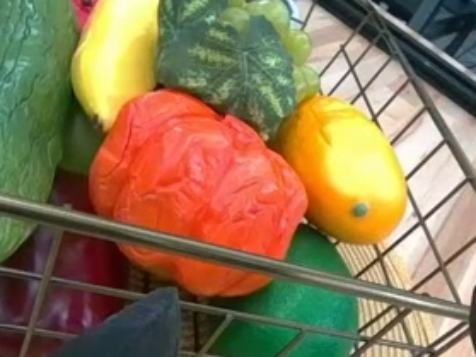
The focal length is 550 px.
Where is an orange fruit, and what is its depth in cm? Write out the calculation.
Pixel: (331, 144)
Endpoints: (312, 97), (375, 241)
Size in pixels = sqrt((375 - 312)^2 + (241 - 97)^2) = 157 px
True size ≈ 7.1 cm
Depth = focal length * true size / size in pixels = 550 * 7.1 / 157 = 24.9 cm
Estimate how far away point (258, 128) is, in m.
0.21
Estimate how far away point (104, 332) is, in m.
0.08
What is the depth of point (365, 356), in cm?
30.5
